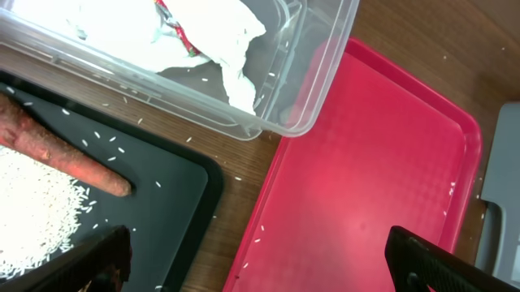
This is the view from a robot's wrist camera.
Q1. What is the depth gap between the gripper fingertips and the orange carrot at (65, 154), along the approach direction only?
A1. 11.7 cm

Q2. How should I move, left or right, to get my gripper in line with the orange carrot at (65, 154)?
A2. Left

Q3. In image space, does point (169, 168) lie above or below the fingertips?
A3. Above

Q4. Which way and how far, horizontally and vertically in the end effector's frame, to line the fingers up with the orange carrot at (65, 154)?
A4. Left 15.8 cm / down 2.7 cm

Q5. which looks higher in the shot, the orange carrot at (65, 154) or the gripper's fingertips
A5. The orange carrot at (65, 154)

